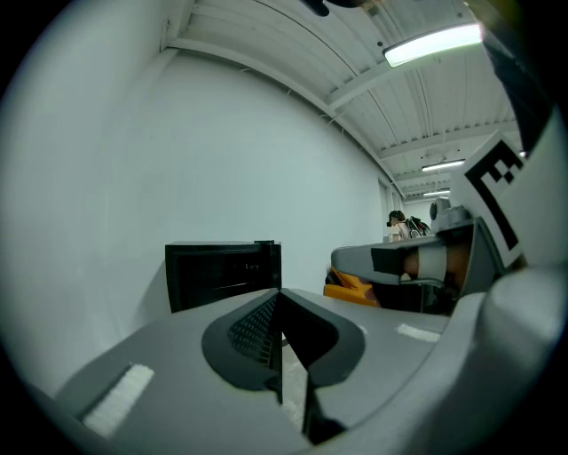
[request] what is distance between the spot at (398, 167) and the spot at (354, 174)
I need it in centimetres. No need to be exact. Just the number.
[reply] 282
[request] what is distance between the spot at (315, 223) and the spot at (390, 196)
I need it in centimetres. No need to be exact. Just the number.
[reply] 429
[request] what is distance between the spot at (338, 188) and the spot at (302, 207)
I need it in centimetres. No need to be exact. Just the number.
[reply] 75
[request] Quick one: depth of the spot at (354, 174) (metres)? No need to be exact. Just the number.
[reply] 2.00
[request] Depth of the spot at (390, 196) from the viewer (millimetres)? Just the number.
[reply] 3803
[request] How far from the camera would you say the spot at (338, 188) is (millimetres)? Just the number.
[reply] 1653
